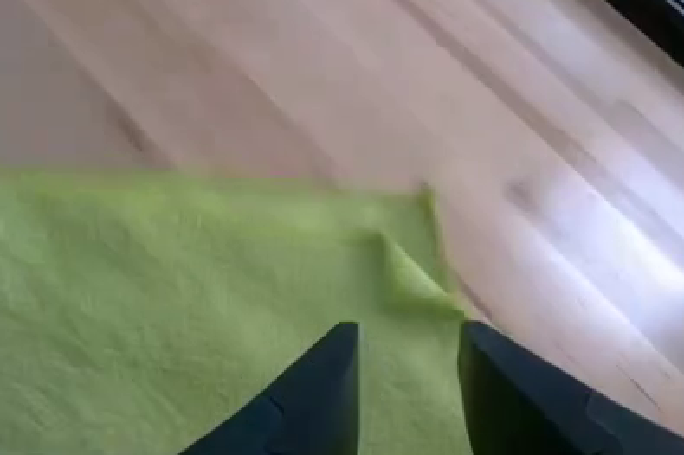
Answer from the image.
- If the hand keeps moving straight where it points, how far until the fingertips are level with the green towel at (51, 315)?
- 2.4cm
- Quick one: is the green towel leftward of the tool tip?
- yes
